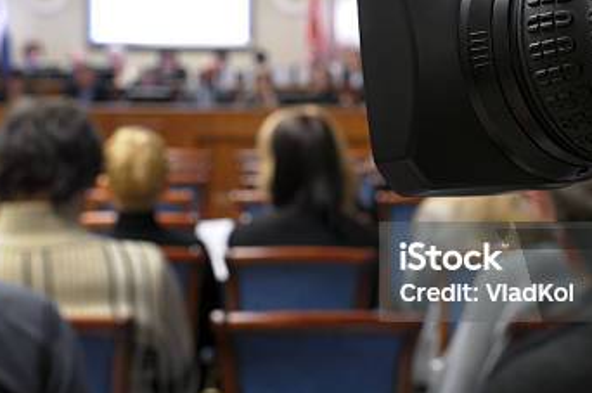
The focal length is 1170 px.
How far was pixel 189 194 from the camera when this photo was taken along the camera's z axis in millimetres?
4096

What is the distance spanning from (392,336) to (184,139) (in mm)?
5472

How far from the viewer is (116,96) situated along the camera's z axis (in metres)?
7.63

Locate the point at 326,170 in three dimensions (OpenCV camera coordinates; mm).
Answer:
(70, -60, 2706)

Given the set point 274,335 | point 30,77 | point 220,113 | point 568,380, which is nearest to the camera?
point 568,380

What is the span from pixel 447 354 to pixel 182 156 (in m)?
4.86

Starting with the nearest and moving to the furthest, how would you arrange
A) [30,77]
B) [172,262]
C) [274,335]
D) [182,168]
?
[274,335]
[172,262]
[30,77]
[182,168]

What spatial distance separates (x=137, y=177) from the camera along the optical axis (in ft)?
9.03

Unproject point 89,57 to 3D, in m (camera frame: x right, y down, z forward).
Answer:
(-2.10, -1.40, 11.80)

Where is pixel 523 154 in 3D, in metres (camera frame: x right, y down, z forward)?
(0.11, -0.02, 0.56)

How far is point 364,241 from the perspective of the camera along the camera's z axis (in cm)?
252

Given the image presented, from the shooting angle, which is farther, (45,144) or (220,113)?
(220,113)

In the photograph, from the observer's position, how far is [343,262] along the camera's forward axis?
2.27 meters

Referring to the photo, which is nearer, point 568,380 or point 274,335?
point 568,380

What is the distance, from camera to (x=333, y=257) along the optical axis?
7.46 feet

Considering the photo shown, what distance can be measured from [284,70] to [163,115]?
2829 millimetres

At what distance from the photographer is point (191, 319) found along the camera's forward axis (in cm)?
263

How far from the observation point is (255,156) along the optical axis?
520 cm

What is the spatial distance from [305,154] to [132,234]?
1.50ft

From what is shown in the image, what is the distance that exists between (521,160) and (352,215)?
2133 mm

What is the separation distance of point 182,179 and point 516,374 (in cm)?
332

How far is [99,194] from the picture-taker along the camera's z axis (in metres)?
3.97
